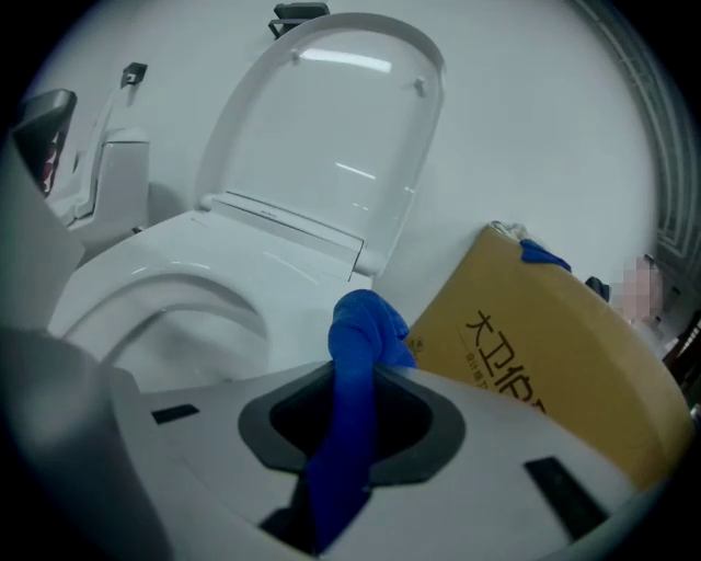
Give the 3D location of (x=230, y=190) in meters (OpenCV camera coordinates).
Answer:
(-0.249, -0.185, 0.263)

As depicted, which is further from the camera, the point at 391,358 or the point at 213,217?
the point at 213,217

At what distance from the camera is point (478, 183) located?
1.297ft

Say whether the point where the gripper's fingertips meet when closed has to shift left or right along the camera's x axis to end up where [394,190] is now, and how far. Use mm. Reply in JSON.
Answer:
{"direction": "right", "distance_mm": 77}

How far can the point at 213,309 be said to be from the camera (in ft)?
0.781

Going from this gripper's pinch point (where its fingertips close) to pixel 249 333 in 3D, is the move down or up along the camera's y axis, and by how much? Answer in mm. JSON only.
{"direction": "down", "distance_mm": 42}

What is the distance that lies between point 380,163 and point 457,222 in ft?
1.213

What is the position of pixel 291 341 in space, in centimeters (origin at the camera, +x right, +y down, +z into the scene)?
(-5.6, 5.4, 14.0)

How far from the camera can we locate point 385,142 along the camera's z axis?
0.754 feet

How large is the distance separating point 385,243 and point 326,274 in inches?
4.19

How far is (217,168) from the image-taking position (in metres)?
0.235

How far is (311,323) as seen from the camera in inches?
6.32

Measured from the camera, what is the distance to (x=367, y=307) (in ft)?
0.367

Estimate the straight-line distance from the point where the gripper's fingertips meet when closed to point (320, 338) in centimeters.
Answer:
5.0

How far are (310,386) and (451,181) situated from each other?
580mm

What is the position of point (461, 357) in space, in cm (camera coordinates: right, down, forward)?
(28.8, 20.4, 37.4)

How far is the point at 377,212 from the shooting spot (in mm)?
272

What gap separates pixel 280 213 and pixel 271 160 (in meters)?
0.109

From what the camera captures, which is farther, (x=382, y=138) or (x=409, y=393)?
(x=382, y=138)

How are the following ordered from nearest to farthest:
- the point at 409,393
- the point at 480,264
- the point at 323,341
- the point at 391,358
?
the point at 409,393 → the point at 391,358 → the point at 323,341 → the point at 480,264

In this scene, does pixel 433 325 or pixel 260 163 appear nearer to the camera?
pixel 260 163

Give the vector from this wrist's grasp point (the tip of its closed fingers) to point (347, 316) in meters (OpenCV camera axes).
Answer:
(0.003, -0.030, 0.002)

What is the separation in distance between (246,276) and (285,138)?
259mm

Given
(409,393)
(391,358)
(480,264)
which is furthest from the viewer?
(480,264)

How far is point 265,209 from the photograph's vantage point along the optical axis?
254 mm

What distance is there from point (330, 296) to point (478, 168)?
569 millimetres

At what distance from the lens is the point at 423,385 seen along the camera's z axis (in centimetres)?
6.9
